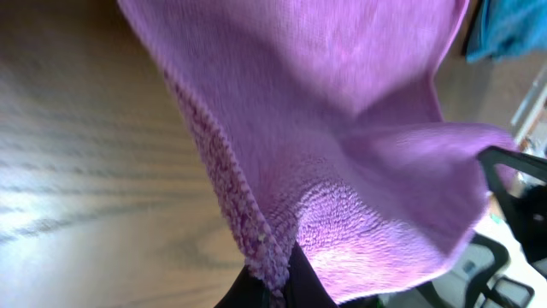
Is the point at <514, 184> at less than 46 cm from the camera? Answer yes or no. Yes
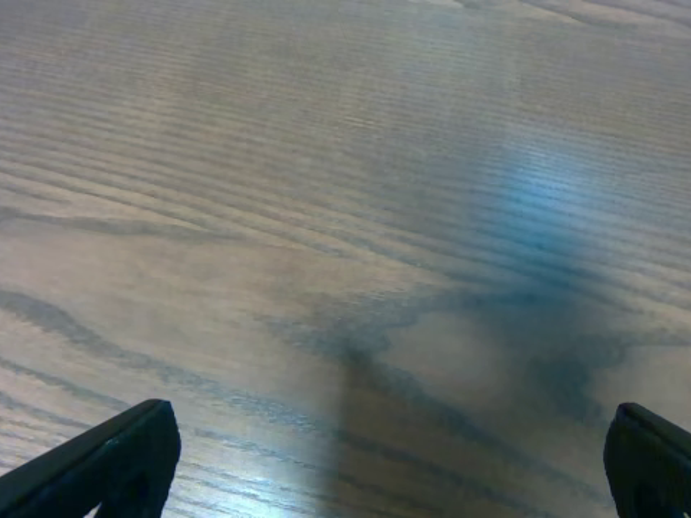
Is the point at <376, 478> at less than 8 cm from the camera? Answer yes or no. No
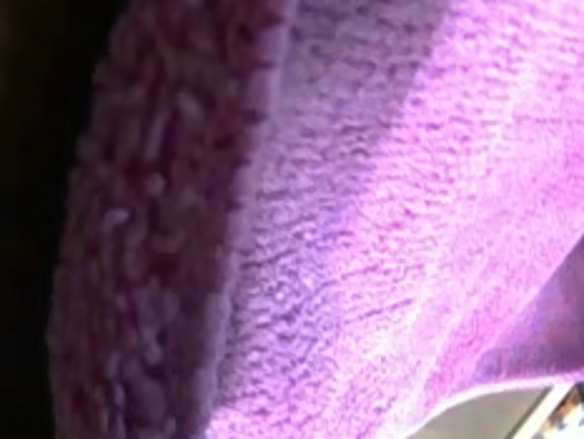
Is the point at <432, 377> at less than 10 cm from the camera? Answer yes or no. No
